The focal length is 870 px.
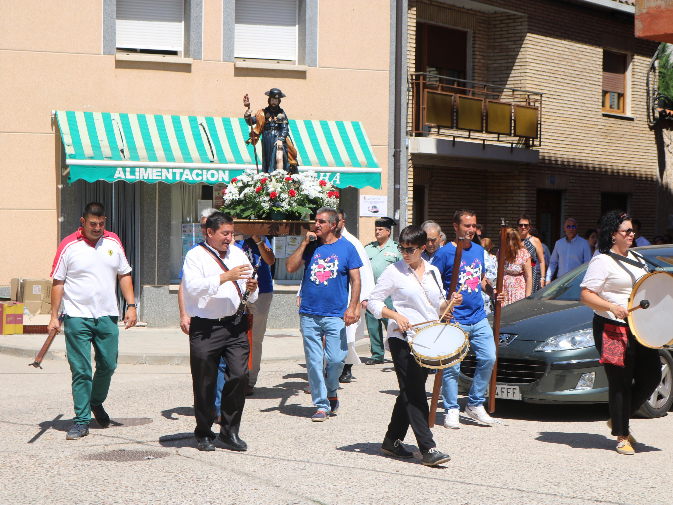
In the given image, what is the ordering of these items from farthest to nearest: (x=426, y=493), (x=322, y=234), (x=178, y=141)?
(x=178, y=141) > (x=322, y=234) > (x=426, y=493)

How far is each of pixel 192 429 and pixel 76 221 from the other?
311 inches

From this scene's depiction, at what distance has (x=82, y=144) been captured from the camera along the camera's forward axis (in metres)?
13.5

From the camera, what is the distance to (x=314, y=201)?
8612mm

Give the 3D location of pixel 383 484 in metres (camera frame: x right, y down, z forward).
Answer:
(0.30, 1.47, 5.53)

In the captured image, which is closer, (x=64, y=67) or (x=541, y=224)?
(x=64, y=67)

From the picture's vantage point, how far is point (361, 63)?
15754mm

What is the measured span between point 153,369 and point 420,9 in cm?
1054

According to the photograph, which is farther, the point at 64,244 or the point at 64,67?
the point at 64,67

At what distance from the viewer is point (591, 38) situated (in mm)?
20498

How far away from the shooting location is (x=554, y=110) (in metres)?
19.7

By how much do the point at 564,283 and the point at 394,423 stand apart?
350 centimetres

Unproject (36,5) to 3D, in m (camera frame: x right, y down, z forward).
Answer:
(-4.80, -3.95, 14.04)

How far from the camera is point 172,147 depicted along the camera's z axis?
13998mm

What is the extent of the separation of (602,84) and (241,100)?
32.7 feet

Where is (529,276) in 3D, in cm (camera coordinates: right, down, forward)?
(247, 31, 1117)

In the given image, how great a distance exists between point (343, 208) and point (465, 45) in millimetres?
5884

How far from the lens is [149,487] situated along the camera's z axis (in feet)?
17.6

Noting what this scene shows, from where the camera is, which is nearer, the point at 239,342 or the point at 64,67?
the point at 239,342

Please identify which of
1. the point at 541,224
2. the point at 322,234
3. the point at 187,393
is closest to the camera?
the point at 322,234

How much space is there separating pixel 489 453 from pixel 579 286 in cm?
302

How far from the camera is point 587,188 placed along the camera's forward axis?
20.6m

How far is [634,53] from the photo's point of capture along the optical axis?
21515 mm
